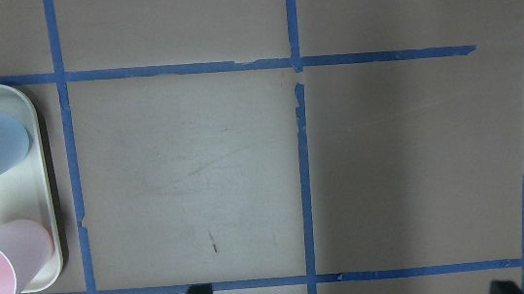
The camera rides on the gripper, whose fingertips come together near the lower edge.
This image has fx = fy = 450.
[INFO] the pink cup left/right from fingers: Left: 11.5 in.
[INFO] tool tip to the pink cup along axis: 10.4 in.
